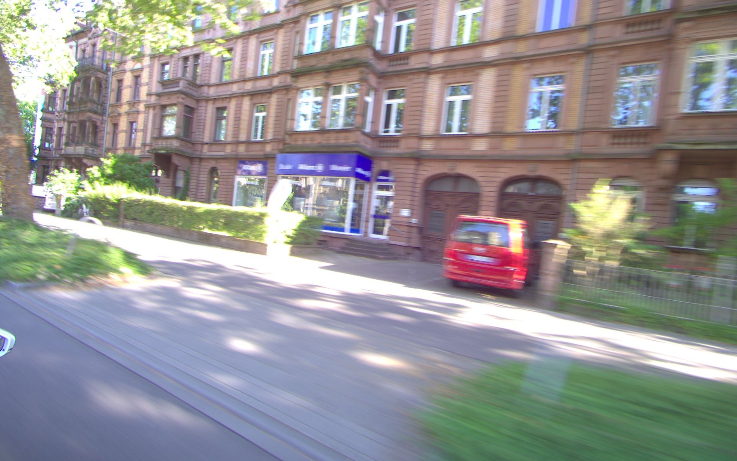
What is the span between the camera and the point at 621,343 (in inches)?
245

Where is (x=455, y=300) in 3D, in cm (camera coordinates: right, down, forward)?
(195, 130, 863)

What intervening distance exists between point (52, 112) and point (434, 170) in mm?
41119

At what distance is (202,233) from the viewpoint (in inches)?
599

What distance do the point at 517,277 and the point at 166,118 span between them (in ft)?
83.9

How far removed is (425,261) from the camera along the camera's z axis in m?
17.4

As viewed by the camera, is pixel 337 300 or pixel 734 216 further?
pixel 734 216

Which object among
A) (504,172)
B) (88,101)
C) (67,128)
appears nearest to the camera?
(504,172)

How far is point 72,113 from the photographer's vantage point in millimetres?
32686

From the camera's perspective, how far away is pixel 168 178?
2682 cm

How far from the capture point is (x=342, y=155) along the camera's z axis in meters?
17.3

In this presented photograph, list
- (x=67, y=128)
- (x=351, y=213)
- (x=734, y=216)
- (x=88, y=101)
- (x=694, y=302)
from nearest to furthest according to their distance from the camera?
(x=694, y=302) → (x=734, y=216) → (x=351, y=213) → (x=88, y=101) → (x=67, y=128)

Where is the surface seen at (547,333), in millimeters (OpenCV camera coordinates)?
(3026, 1522, 6466)

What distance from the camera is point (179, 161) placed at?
81.5 feet

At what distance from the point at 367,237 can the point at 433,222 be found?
124 inches

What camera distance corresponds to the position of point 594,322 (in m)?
7.77

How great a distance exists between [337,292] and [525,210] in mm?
10384

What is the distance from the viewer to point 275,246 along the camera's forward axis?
528 inches

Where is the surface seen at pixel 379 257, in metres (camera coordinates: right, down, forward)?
(0.37, 0.65, 15.62)

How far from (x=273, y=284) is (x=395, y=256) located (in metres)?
9.15

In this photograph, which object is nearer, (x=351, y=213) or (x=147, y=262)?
(x=147, y=262)

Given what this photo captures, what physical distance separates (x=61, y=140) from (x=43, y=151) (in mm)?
2908

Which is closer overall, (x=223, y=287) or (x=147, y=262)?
(x=223, y=287)
